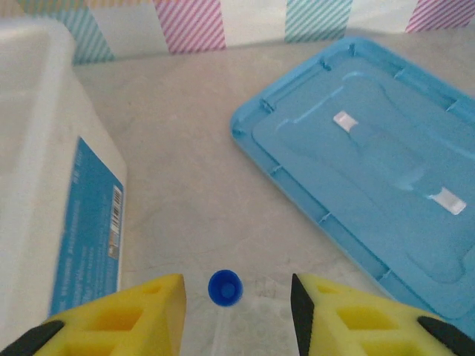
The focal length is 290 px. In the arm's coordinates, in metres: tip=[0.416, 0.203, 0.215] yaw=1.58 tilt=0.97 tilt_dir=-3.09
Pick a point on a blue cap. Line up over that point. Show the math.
Blue cap: pixel (224, 286)
Where the gripper would land: (244, 303)
Gap right in the picture ≈ -0.009 m
Gap up in the picture ≈ 0.007 m
Picture right, in the arm's axes = (cos(yaw), sin(yaw)) = (cos(1.58), sin(1.58)) = (-0.009, 1.000)
Picture up, in the arm's axes = (-sin(yaw), cos(yaw)) = (-1.000, -0.009)
Move = gap right × picture right + gap up × picture up = -0.009 × (-0.009, 1.000) + 0.007 × (-1.000, -0.009) = (-0.007, -0.009) m
New position = tip + move = (0.416, 0.203) + (-0.007, -0.009) = (0.409, 0.194) m
Length of the move = √((-0.007)² + (-0.009)²) = 0.011 m
Already lined up (within 0.02 m)? 0.011 < 0.02, so yes
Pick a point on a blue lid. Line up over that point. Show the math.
Blue lid: pixel (371, 170)
Where the gripper would land: (244, 303)
Gap right in the picture ≈ 0.137 m
Gap up in the picture ≈ 0.150 m
Picture right, in the arm's axes = (cos(yaw), sin(yaw)) = (cos(1.58), sin(1.58)) = (-0.009, 1.000)
Picture up, in the arm's axes = (-sin(yaw), cos(yaw)) = (-1.000, -0.009)
Move = gap right × picture right + gap up × picture up = 0.137 × (-0.009, 1.000) + 0.150 × (-1.000, -0.009) = (-0.151, 0.136) m
New position = tip + move = (0.416, 0.203) + (-0.151, 0.136) = (0.265, 0.339) m
Length of the move = √((-0.151)² + 0.136²) = 0.203 m
Already lined up (within 0.02 m)? 0.203 ≥ 0.02, so no
